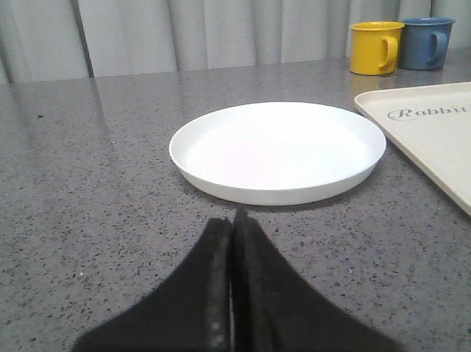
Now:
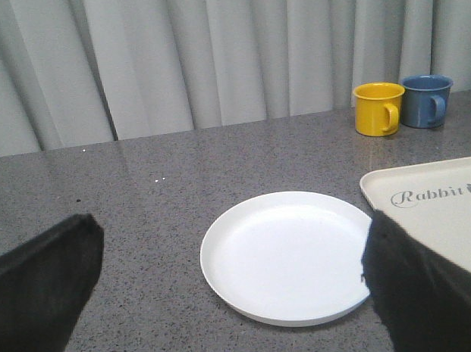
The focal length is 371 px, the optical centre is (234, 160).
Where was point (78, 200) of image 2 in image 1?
[40, 116]
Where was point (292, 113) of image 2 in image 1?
[283, 61]
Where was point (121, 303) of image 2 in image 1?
[72, 190]
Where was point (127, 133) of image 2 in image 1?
[104, 72]
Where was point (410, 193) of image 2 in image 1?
[409, 110]
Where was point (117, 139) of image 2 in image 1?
[93, 76]
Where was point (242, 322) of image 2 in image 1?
[212, 204]
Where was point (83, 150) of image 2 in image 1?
[54, 83]
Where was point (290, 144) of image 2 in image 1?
[279, 80]
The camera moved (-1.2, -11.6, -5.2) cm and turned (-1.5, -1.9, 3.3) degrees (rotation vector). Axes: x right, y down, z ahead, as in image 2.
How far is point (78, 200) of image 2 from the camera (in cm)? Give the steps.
In image 1: (40, 116)
Lens distortion: small
Corrected for the turn = (40, 116) rotated by (1.5, 1.9, -3.3) degrees = (52, 118)
Disparity in y = 118 - 200 = -82 px
Pixels from centre = 118 - 160 = -42 px
Depth = (focal length * move down - pixels from centre * move ahead) / disparity = (371 * (-11.6) - (-42) * (-5.2)) / (-82) = (-4303.6 - 218.4) / (-82) = -4522 / (-82) = 55.1 cm
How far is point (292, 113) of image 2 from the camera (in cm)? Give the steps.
In image 1: (283, 61)
Lens distortion: small
Corrected for the turn = (283, 61) rotated by (1.5, 1.9, -3.3) degrees = (290, 47)
Disparity in y = 47 - 113 = -66 px
Pixels from centre = 47 - 160 = -113 px
Depth = (focal length * move down - pixels from centre * move ahead) / disparity = (371 * (-11.6) - (-113) * (-5.2)) / (-66) = (-4303.6 - 587.6) / (-66) = -4891.2 / (-66) = 74.1 cm
